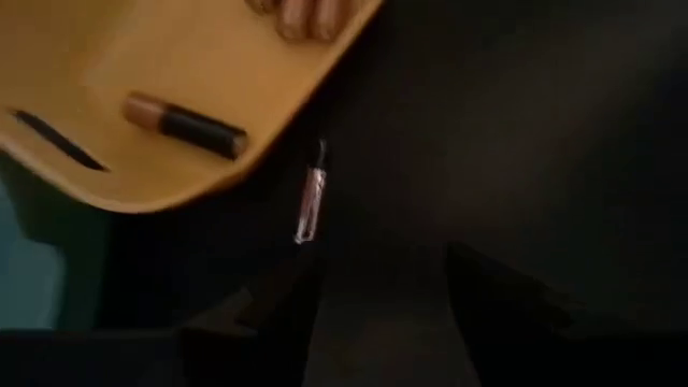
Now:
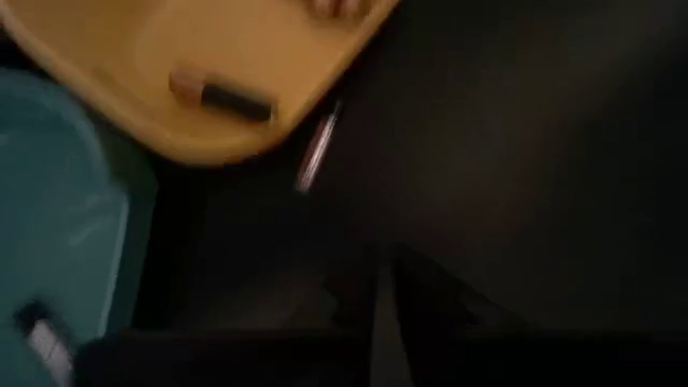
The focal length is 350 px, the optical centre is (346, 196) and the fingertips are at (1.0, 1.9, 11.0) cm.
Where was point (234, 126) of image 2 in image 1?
[194, 161]
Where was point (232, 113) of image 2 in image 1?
[193, 145]
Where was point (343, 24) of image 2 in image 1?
[320, 40]
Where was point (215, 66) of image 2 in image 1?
[178, 94]
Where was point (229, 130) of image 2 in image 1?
[188, 166]
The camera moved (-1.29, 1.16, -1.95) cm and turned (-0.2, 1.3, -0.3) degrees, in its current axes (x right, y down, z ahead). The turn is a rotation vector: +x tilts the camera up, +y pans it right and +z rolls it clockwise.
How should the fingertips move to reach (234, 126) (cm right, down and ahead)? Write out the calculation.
Match in image 1: (194, 161)
Lens distortion: small
With the camera's turn undone = (194, 161) rotated by (0.2, -1.3, 0.3) degrees = (185, 159)
Parallax in x = 185 - 234 = -49 px
Pixels from centre = 185 - 346 = -161 px
Depth = (focal length * move right - pixels from centre * move ahead) / parallax = (350 * (-1.29) - (-161) * (-1.95)) / (-49) = (-451.5 - 313.95) / (-49) = -765.45 / (-49) = 15.6 cm
Right of the camera = (x - centre x) * depth / focal length = (234 - 346) * 15.6 / 350 = -5.0 cm
Down from the camera = (y - centre y) * depth / focal length = (126 - 196) * 15.6 / 350 = -3.1 cm
From the fingertips = (right, down, depth) - fingertips = (-5.0, -3.1, 15.6) - (1.0, 1.9, 11.0) = (-6.0, -5.0, 4.6) cm
Would closing now pinch that exact spot? no
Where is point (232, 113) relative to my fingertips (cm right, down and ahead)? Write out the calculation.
Match in image 1: (193, 145)
Lens distortion: small
With the camera's turn undone = (193, 145) rotated by (0.2, -1.3, 0.3) degrees = (184, 142)
Parallax in x = 184 - 232 = -48 px
Pixels from centre = 184 - 346 = -162 px
Depth = (focal length * move right - pixels from centre * move ahead) / parallax = (350 * (-1.29) - (-162) * (-1.95)) / (-48) = (-451.5 - 315.9) / (-48) = -767.4 / (-48) = 16.0 cm
Right of the camera = (x - centre x) * depth / focal length = (232 - 346) * 16.0 / 350 = -5.2 cm
Down from the camera = (y - centre y) * depth / focal length = (113 - 196) * 16.0 / 350 = -3.8 cm
From the fingertips = (right, down, depth) - fingertips = (-5.2, -3.8, 16.0) - (1.0, 1.9, 11.0) = (-6.2, -5.7, 5.0) cm
Would closing now pinch that exact spot? no
